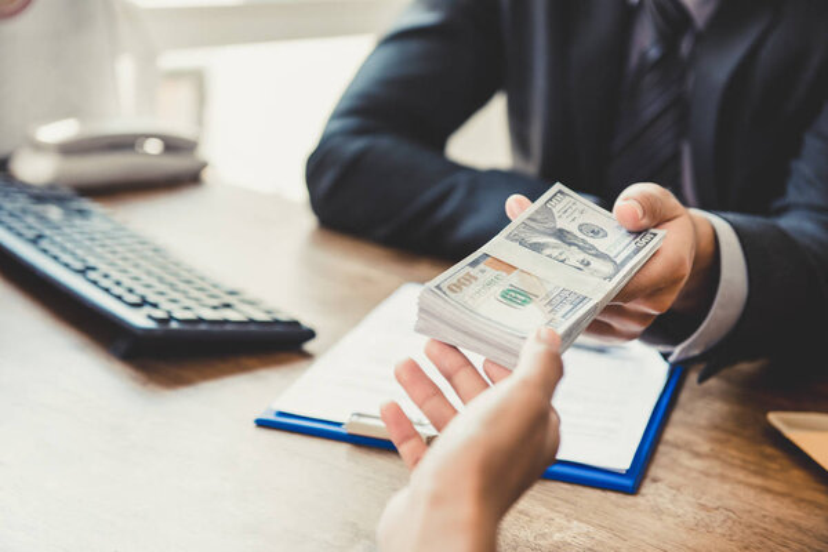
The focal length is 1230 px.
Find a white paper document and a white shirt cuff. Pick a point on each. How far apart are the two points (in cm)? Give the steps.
White paper document: at (580, 398), depth ≈ 72.7 cm
White shirt cuff: at (723, 294), depth ≈ 78.1 cm
Gap across the image ≈ 11.6 cm
Depth gap = 78.1 - 72.7 = 5.4 cm
Distance = √(gap across the image² + depth gap²) = √(11.6² + 5.4²) = 12.8 cm
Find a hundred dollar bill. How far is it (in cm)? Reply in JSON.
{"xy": [536, 278], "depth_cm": 69.6}
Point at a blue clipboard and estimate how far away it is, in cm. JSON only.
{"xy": [549, 474], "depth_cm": 66.0}
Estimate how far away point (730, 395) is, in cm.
76.4
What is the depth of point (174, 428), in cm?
67.7
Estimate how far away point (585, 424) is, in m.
0.699
